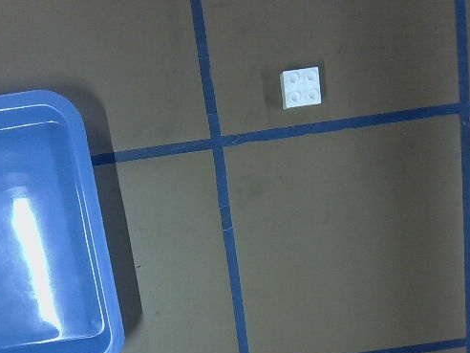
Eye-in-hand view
Q1. Grasp planning: width of the white block near x=300, y=85?
A1. 3.3 centimetres

